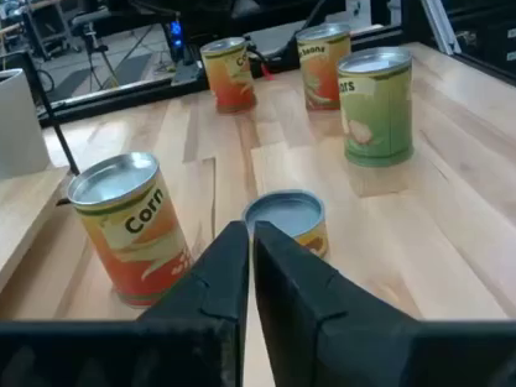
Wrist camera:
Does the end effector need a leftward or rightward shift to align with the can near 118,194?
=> My answer: left.
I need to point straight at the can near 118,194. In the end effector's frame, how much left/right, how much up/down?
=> Shift 7.5 centimetres to the left and 5.3 centimetres down.
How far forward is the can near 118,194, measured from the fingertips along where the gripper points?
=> About 15.0 centimetres, forward only.
